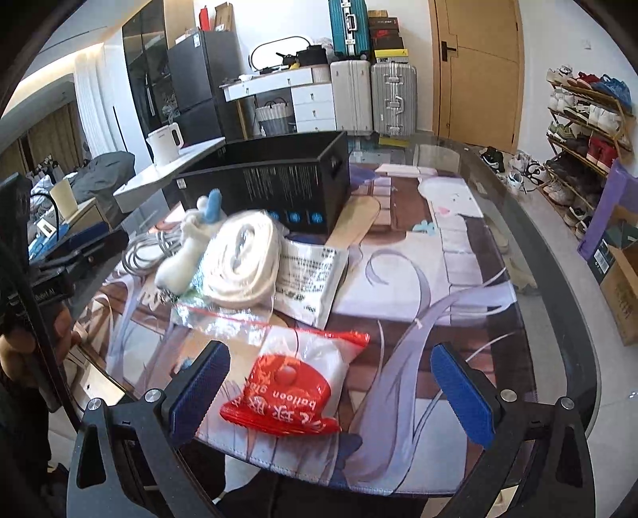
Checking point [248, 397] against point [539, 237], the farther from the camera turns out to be point [539, 237].
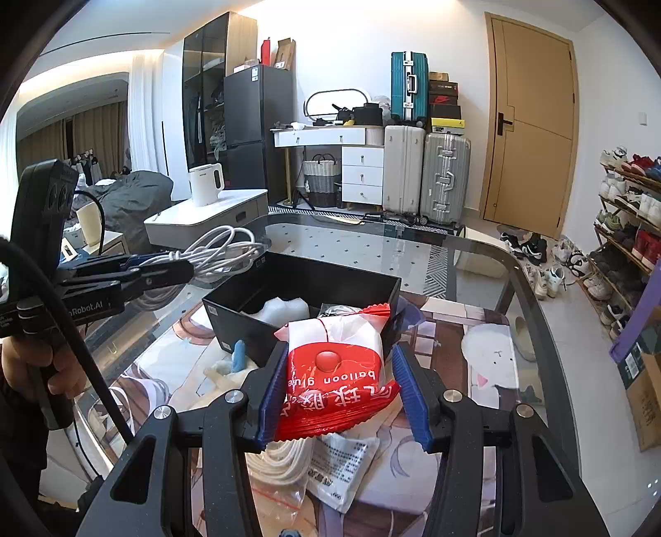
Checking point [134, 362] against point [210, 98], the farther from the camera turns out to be point [210, 98].
